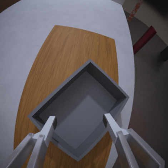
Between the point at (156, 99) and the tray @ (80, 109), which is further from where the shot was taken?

the point at (156, 99)

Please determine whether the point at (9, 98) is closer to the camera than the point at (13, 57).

yep

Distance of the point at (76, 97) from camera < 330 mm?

yep

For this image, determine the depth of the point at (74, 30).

about 285 mm

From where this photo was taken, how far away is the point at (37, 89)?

about 190 mm

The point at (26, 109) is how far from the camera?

about 168 mm

